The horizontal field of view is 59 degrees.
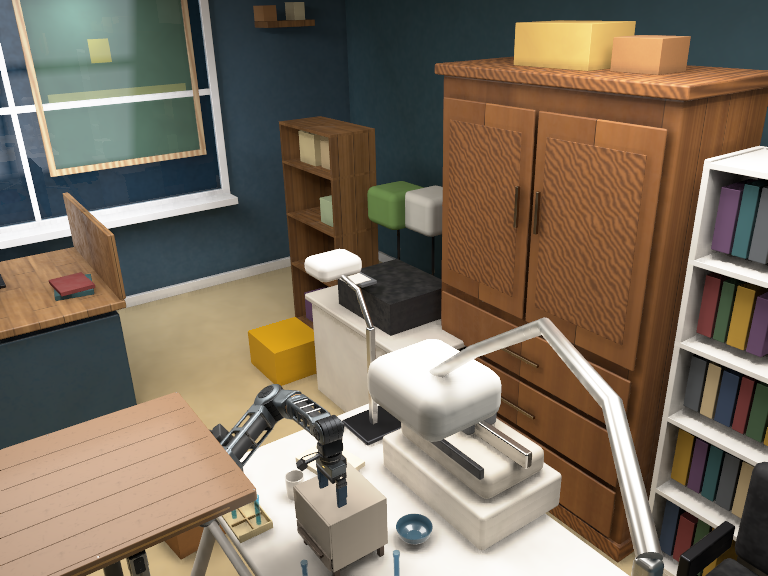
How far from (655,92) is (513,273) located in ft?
3.497

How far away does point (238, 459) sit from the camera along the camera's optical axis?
2048 mm

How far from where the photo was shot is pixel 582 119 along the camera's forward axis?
262.2 cm

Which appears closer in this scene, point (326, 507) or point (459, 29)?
point (326, 507)

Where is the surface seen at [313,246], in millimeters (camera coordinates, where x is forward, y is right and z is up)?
(5342, -558, 329)

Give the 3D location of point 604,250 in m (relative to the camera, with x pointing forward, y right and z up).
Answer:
(2.680, 0.876, 0.149)

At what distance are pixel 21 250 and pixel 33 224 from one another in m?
0.240

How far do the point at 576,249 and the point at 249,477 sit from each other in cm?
158.7

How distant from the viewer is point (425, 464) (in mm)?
2341

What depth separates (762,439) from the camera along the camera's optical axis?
8.155 ft

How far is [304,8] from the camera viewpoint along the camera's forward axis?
5692 millimetres

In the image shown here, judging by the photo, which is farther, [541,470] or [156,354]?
[156,354]

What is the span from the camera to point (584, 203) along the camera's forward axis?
2705 millimetres

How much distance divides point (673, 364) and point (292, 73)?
4.544 meters

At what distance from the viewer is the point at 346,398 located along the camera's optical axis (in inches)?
164.61

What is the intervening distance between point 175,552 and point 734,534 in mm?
2431

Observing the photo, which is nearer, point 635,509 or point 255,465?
point 635,509

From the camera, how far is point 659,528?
3.026m

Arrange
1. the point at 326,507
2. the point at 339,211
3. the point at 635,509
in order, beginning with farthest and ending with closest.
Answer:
the point at 339,211
the point at 326,507
the point at 635,509

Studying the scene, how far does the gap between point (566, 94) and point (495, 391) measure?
150.5 centimetres

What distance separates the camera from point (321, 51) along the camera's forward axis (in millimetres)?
6186

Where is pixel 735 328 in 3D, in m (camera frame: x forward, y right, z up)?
(2.459, 1.281, -0.148)

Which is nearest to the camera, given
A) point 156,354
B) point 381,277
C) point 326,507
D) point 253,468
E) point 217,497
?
point 217,497
